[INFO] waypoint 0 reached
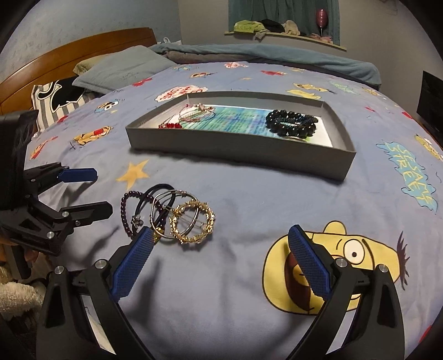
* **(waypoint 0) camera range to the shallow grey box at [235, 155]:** 178mm
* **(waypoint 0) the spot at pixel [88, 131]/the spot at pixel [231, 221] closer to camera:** the spot at pixel [231, 221]
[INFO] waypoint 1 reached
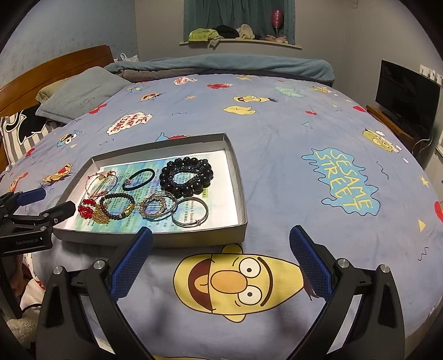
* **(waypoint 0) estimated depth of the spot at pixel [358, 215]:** 119mm
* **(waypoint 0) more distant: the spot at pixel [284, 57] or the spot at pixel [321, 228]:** the spot at pixel [284, 57]
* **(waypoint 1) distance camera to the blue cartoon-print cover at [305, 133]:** 353mm
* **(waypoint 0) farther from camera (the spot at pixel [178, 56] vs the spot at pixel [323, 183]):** the spot at pixel [178, 56]
